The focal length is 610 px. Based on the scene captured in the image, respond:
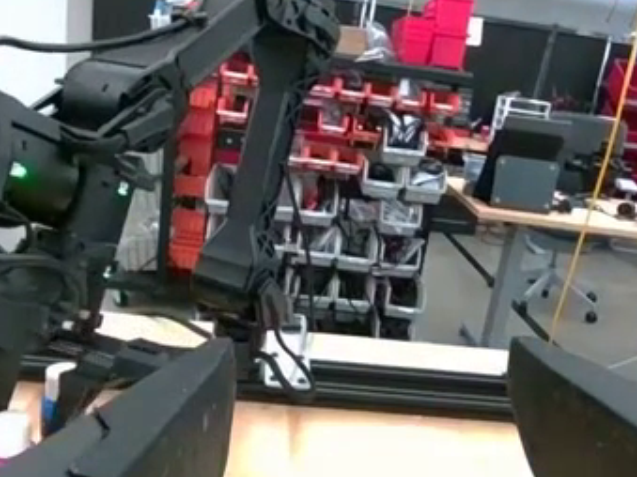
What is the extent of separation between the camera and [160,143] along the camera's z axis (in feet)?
1.41

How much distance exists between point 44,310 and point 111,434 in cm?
34.2

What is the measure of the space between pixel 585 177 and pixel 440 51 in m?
0.99

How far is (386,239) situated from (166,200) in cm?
103.5

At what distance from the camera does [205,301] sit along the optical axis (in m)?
0.62

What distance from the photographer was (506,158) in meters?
2.21

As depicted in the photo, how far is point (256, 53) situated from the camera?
23.81 inches

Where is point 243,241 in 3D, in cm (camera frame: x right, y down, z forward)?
(-7.4, 0.3, 59.8)

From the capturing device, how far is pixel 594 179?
269.2 cm

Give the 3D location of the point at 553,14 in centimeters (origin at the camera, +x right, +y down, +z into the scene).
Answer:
(193.4, -184.8, 504.6)

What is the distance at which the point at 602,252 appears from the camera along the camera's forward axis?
4868 millimetres

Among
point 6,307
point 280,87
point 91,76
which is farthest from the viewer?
point 280,87

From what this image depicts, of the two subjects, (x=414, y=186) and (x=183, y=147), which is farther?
(x=183, y=147)

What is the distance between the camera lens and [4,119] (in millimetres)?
340

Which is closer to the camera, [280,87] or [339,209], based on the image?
[280,87]

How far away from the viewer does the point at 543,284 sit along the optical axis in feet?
12.01

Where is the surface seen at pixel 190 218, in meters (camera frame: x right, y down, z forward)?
(-0.566, -0.086, 2.683)

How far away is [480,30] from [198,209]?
335.8cm

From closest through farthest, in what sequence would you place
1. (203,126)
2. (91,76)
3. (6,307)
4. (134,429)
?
(134,429), (6,307), (91,76), (203,126)

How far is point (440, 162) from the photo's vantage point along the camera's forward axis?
2.31m

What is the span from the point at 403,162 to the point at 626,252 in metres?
3.59

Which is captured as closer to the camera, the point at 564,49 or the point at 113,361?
the point at 113,361

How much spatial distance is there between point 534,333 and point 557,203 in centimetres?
98.1
